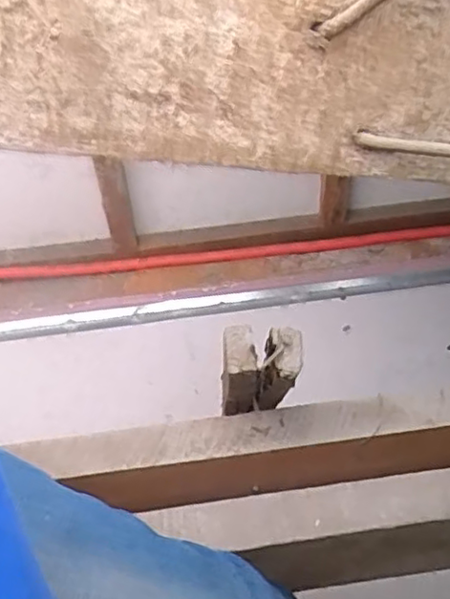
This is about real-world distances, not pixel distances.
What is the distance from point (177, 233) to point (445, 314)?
1.871ft

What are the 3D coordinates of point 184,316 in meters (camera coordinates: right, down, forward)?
(-0.082, 0.036, 1.320)

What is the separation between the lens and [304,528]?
49.0 centimetres

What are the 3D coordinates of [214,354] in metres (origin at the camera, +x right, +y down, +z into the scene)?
(-0.020, 0.108, 1.248)

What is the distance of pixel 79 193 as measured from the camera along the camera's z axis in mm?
1258

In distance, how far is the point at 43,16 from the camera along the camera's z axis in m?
0.219

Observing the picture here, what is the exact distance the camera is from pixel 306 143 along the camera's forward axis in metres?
0.266

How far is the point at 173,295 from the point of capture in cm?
132.7

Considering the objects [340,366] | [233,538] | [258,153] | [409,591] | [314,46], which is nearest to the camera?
[314,46]

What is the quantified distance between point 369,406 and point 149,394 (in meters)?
0.636

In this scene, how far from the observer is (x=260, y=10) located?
0.225 m

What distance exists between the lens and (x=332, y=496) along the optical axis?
0.510 m

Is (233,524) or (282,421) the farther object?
(282,421)

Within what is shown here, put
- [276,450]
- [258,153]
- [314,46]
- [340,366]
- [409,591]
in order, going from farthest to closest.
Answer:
[340,366], [409,591], [276,450], [258,153], [314,46]

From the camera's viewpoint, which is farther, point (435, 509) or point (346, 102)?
point (435, 509)

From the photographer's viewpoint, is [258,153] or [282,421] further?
[282,421]

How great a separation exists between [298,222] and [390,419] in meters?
0.835

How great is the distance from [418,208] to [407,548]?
953 millimetres

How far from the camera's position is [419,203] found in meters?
1.354

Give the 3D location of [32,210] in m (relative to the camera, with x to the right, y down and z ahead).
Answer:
(-0.386, -0.179, 1.306)

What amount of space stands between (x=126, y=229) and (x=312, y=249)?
39.0 centimetres

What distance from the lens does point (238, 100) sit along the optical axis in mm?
249

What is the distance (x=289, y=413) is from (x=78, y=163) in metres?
0.788
